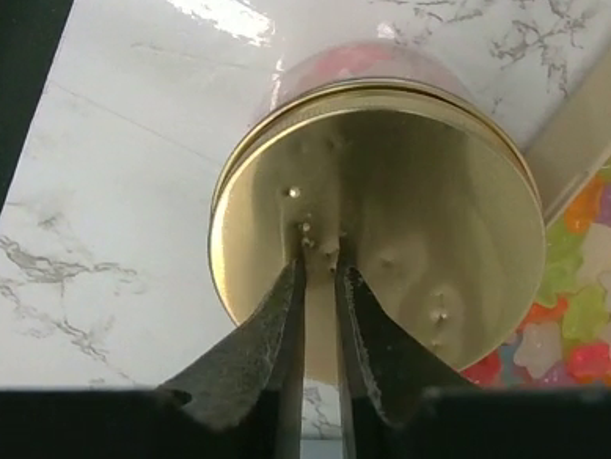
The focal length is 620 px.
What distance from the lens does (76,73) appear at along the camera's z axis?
0.20 metres

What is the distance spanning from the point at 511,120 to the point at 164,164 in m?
0.12

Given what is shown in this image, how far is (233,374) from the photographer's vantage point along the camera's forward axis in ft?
0.28

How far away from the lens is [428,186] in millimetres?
137

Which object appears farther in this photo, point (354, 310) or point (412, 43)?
point (412, 43)

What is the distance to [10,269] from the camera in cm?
24.1

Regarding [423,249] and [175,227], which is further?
[175,227]

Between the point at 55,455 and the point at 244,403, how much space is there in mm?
42

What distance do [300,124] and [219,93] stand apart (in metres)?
0.08

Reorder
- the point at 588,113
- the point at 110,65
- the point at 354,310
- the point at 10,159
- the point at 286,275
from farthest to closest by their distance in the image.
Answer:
the point at 10,159
the point at 110,65
the point at 588,113
the point at 286,275
the point at 354,310

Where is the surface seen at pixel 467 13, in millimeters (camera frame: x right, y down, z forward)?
(50, -67, 185)

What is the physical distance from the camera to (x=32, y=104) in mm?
211

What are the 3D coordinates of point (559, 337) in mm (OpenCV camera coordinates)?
(93, 39, 224)

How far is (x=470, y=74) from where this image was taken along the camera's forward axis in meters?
0.19

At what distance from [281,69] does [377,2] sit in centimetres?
3.7

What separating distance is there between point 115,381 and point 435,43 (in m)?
0.19

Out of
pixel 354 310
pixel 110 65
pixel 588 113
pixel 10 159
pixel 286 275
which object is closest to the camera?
pixel 354 310

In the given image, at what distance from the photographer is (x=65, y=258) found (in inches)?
9.35

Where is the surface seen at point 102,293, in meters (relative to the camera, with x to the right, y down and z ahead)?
(-0.079, 0.025, 0.245)

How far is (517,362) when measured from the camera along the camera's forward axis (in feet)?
0.73

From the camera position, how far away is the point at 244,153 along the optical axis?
14.1 centimetres

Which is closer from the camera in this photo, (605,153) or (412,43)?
(605,153)

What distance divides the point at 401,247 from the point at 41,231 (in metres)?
0.15
